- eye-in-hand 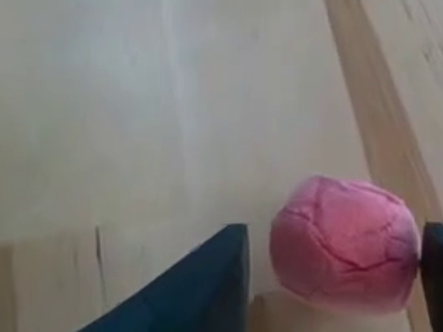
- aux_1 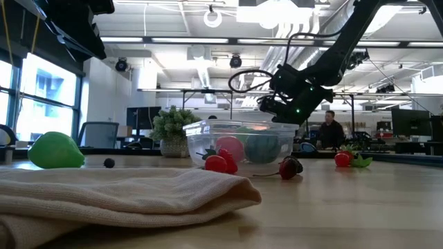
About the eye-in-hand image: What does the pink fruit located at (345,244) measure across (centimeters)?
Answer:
About 3.0 cm.
